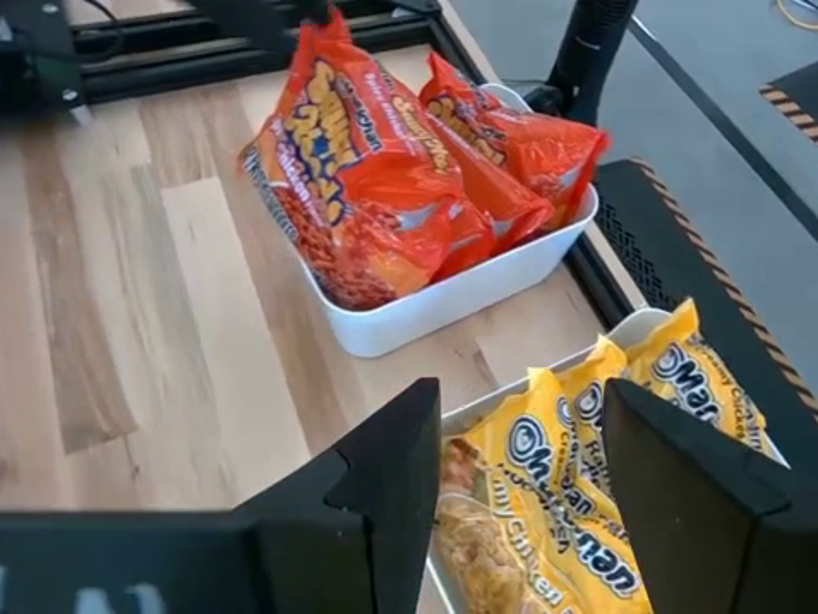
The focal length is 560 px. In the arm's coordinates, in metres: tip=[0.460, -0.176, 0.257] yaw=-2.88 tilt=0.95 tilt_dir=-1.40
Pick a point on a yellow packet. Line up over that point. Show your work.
Yellow packet: pixel (676, 366)
Going straight down, the gripper lands at: (445, 565)
Offset right in the picture ≈ 0.119 m
Offset up in the picture ≈ 0.094 m
Picture right, in the arm's axes = (cos(yaw), sin(yaw)) = (cos(-2.88), sin(-2.88)) = (-0.966, -0.259)
Picture up, in the arm's axes = (-sin(yaw), cos(yaw)) = (0.259, -0.966)
Move = offset right * picture right + offset up * picture up = 0.119 * (-0.966, -0.259) + 0.094 * (0.259, -0.966) = (-0.091, -0.122) m
Target = tip + move = (0.460, -0.176) + (-0.091, -0.122) = (0.369, -0.298) m
Distance to move = sqrt((-0.091)^2 + (-0.122)^2) = 0.152 m
Lined up to begin with (within 0.02 m)? 0.152 >= 0.02, so no
